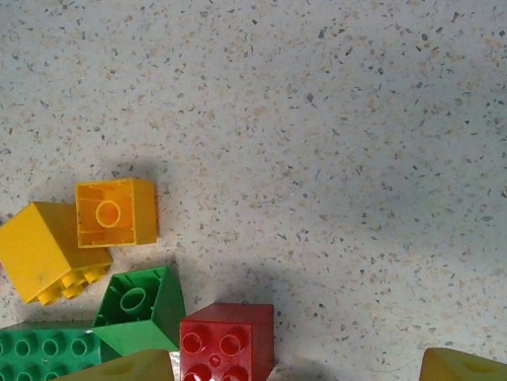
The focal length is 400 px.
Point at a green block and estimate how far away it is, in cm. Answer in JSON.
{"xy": [141, 313], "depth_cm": 18.5}
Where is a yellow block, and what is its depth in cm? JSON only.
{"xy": [44, 262], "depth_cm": 18.3}
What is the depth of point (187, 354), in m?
0.16
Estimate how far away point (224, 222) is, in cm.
19.9
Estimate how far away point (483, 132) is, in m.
0.18
